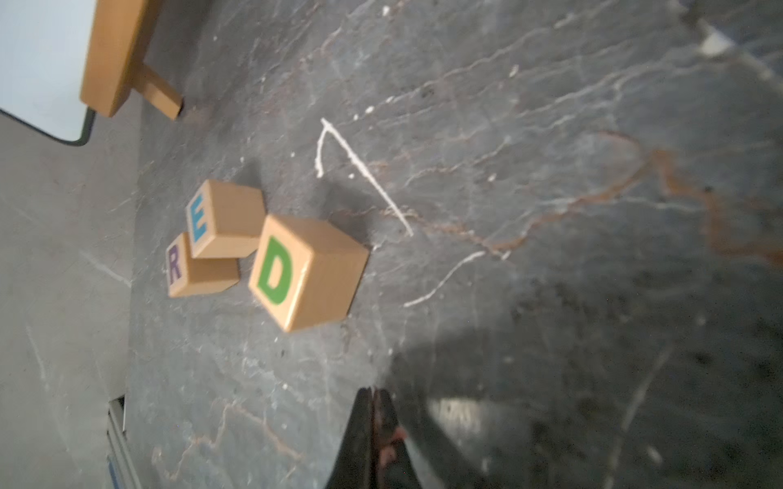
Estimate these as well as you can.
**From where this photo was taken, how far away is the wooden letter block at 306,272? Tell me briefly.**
Somewhere near 0.087 meters.

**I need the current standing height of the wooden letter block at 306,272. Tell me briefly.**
I'd say 0.030 meters.

